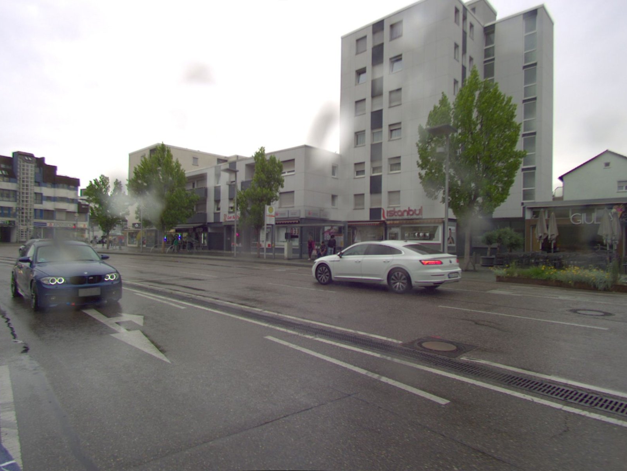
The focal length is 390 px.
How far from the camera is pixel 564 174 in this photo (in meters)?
53.9

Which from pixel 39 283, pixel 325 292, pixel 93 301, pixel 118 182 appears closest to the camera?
pixel 39 283

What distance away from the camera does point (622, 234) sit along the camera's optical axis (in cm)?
2291

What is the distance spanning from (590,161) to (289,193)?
137 feet

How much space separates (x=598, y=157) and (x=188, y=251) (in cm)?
5201

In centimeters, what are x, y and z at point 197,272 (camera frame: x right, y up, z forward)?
(-534, -165, 1766)

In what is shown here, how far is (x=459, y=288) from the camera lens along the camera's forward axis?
390 inches

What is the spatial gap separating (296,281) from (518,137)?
1140cm

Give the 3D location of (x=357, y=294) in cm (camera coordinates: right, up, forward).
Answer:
(123, -163, 1120)

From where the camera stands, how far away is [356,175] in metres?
36.1

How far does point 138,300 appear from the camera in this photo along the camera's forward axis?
30.2 feet

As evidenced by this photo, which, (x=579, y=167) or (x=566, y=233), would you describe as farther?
(x=579, y=167)

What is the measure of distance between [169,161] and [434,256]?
34838mm

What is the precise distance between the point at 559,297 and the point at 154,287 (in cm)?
1122

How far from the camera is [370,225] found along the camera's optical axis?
3339 centimetres

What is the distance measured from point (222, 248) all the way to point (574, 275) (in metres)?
36.5

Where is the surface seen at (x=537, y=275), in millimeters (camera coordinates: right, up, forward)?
(7189, -1246, 13187)

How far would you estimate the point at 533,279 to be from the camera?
13112 mm

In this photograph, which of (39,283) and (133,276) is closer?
(39,283)

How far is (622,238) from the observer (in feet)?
75.1

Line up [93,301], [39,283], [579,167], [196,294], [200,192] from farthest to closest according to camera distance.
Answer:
[579,167] > [200,192] > [196,294] > [93,301] > [39,283]

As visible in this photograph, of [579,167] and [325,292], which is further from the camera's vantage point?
[579,167]

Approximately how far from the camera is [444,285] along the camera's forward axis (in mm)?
9943
